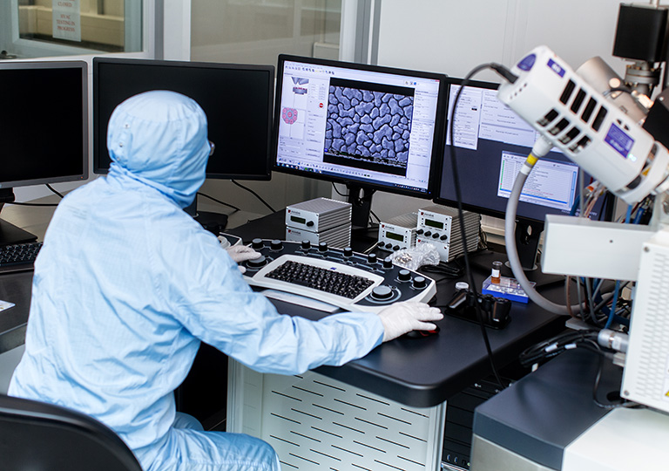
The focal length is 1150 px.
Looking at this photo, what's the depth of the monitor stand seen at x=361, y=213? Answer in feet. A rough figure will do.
12
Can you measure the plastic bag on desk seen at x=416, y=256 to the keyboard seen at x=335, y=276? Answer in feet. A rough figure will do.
1
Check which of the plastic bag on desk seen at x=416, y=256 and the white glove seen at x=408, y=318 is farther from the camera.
plastic bag on desk
